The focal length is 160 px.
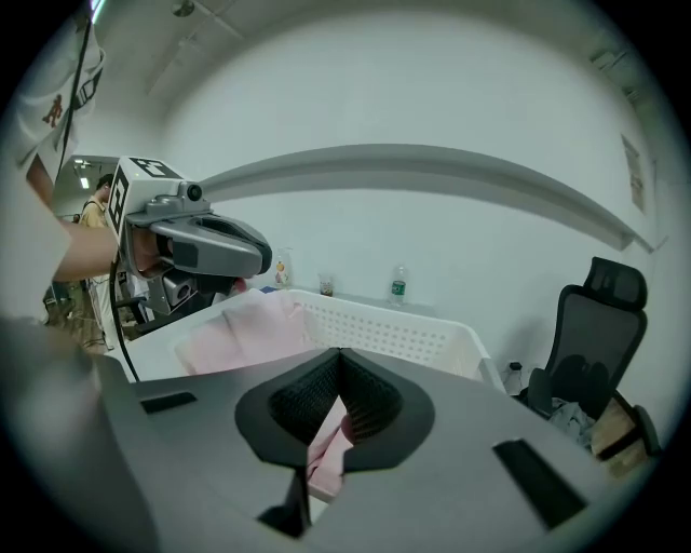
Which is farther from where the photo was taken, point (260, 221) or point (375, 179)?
point (260, 221)

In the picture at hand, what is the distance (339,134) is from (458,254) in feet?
2.548

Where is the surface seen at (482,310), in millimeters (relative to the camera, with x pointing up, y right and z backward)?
(-200, 738, -698)

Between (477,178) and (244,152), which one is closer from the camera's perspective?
(477,178)

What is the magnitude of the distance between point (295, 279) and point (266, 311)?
0.739 meters

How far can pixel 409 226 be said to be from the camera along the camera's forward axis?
0.733m

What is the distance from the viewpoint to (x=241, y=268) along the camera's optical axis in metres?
0.122

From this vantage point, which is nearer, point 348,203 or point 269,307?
point 269,307

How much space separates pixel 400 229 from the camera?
2.464 feet

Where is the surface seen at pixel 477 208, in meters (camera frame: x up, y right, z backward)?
(0.302, 0.638, -0.612)

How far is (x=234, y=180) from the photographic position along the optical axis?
98.2cm

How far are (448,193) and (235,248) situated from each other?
859 millimetres

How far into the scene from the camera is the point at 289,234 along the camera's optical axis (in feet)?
3.077

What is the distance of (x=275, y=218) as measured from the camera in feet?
3.095

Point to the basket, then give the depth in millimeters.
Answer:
(389,329), 269 millimeters

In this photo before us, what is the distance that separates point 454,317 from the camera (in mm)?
755

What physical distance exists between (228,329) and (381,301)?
729 mm

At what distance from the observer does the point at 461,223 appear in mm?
653
